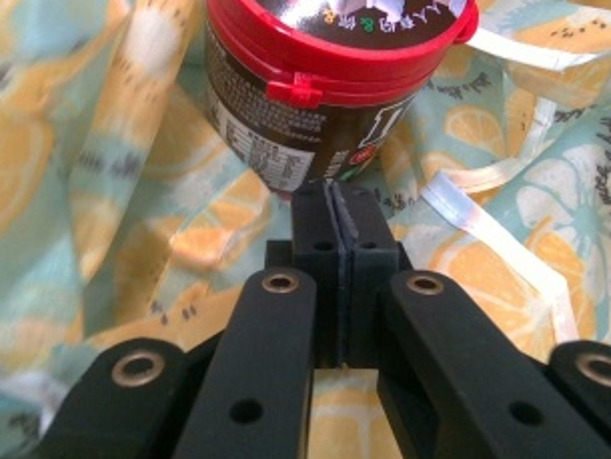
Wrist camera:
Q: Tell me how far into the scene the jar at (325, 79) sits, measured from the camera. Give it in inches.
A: 3.7 inches.
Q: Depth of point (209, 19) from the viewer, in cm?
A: 10.2 centimetres.
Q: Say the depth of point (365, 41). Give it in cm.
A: 9.0 centimetres.
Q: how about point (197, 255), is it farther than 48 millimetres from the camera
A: Yep.
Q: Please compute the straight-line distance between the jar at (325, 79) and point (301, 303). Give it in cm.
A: 5.0 centimetres.
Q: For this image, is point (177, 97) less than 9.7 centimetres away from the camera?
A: Nope.
